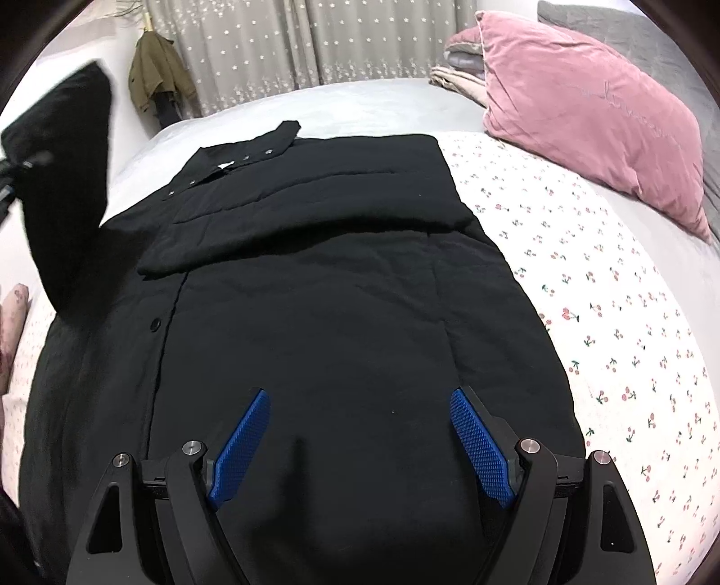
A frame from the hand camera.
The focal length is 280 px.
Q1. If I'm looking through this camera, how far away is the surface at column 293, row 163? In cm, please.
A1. 28.4 cm.

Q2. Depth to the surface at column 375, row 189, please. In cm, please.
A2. 23.1 cm.

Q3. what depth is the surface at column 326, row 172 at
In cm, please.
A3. 26.2 cm.

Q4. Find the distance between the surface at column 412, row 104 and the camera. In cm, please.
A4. 56.5 cm.

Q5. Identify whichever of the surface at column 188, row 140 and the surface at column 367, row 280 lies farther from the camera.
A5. The surface at column 188, row 140.

